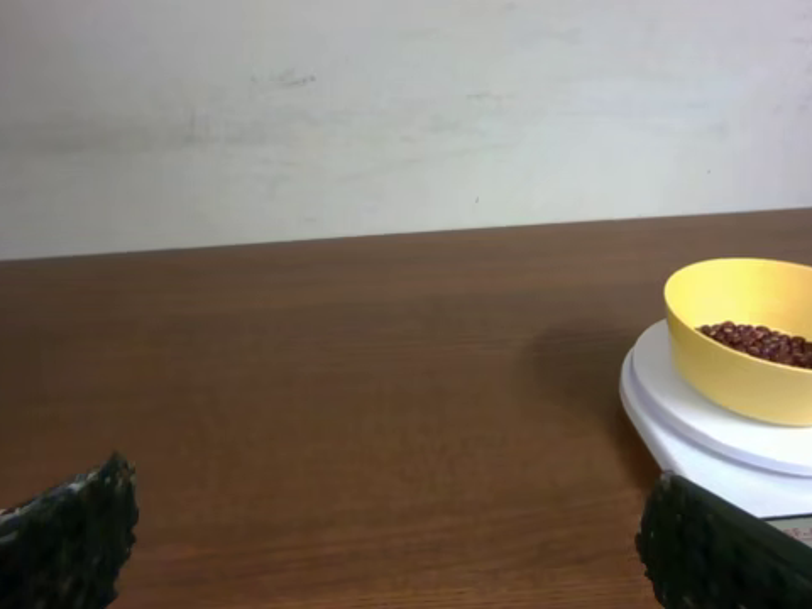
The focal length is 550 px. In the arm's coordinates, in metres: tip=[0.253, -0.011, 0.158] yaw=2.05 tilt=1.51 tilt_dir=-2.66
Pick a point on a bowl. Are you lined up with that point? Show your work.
Bowl: at (787, 296)
Where the gripper would land, going straight down: below the image
Gap right in the image ≈ 0.239 m
Gap up in the image ≈ 0.235 m
Image right, in the arm's axes = (cos(yaw), sin(yaw)) = (cos(2.05), sin(2.05)) = (-0.461, 0.887)
Image up, in the arm's axes = (-sin(yaw), cos(yaw)) = (-0.887, -0.461)
Move = gap right · image right + gap up · image up = 0.239 · (-0.461, 0.887) + 0.235 · (-0.887, -0.461) = (-0.319, 0.104) m
Goal = tip + move = (0.253, -0.011) + (-0.319, 0.104) = (-0.066, 0.093) m
Length of the move = √((-0.319)² + 0.104²) = 0.336 m
Lined up (within 0.02 m)? 0.336 ≥ 0.02, so no
